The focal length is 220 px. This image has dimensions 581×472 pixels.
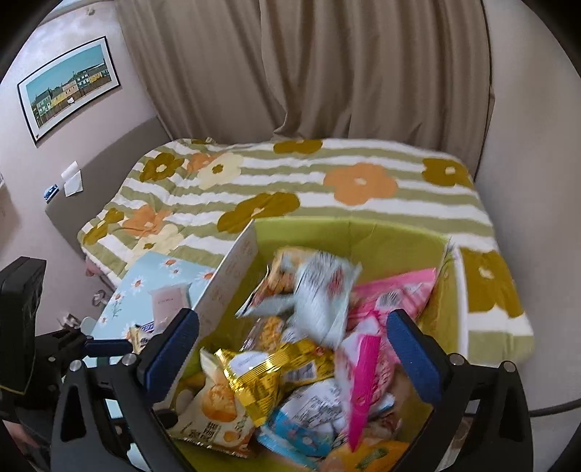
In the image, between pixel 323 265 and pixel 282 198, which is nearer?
pixel 323 265

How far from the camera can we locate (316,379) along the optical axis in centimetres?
17.6

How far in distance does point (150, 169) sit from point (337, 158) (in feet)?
3.470

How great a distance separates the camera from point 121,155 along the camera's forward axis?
1023mm

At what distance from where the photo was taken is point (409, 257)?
0.753ft

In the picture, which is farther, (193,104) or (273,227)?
(193,104)

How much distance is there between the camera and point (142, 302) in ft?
1.229

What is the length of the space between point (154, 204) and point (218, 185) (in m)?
0.346

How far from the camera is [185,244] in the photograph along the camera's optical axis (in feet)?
2.277

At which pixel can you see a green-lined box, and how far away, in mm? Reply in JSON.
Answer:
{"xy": [396, 232], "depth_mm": 225}

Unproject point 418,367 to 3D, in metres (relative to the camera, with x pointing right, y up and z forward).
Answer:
(0.053, -0.050, 0.072)

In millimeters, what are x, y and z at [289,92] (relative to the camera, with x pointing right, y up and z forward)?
(-6, 804, 950)

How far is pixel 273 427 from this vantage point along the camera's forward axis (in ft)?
0.514

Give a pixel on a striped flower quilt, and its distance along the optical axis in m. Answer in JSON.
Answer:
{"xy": [291, 182], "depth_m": 0.838}

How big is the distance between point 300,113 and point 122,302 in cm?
119.3

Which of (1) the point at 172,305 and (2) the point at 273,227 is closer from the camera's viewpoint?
(2) the point at 273,227

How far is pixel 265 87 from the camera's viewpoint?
3.279 ft

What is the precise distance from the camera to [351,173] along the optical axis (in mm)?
795

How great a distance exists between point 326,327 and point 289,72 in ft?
3.848

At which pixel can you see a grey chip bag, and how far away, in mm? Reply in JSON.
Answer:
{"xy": [320, 291], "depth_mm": 206}
